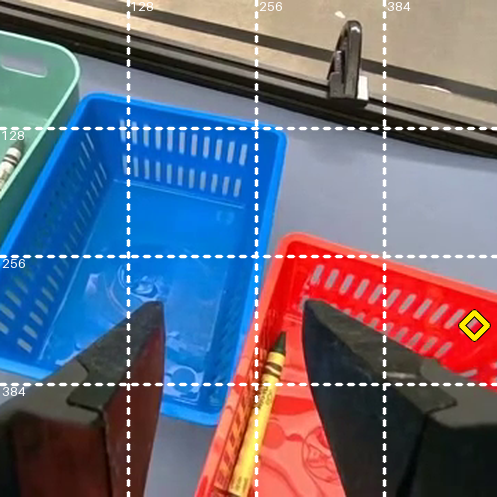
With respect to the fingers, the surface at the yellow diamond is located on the right.
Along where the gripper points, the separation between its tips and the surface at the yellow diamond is 7.9 centimeters.
